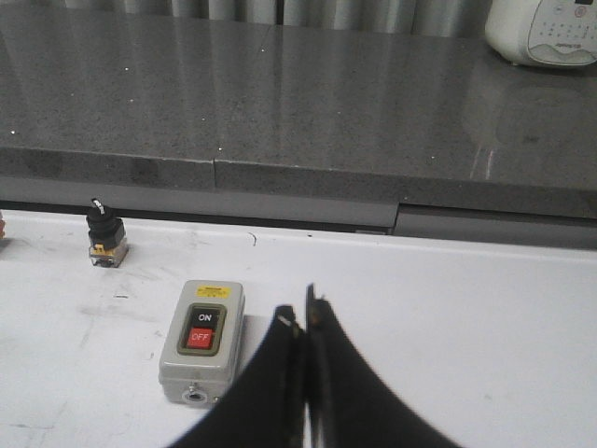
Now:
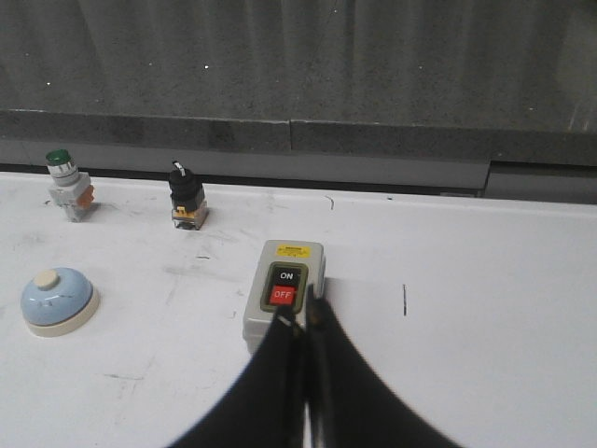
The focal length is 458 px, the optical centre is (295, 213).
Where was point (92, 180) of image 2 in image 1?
[4, 214]
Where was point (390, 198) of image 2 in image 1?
[310, 235]
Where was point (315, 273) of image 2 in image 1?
[234, 314]
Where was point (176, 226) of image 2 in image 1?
[94, 263]
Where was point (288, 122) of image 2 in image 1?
[212, 162]
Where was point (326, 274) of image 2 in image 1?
[246, 313]
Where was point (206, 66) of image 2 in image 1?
[131, 100]
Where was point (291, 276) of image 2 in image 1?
[209, 318]
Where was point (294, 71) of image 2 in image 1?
[220, 109]
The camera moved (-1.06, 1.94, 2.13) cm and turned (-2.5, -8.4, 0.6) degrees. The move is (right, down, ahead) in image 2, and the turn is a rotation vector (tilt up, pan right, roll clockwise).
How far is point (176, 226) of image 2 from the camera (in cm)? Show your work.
In image 1: (94, 263)
Lens distortion: small
Without the rotation = (94, 263) rotated by (2.5, 8.4, -0.6) degrees = (171, 242)
Disparity in y = 242 - 226 = 16 px
Pixels from centre = 242 - 213 = 29 px
Depth = (focal length × move down - pixels from centre × move ahead) / disparity = (458 × 1.94 - 29 × 2.13) / 16 = (888.52 - 61.77) / 16 = 826.75 / 16 = 51.7 cm
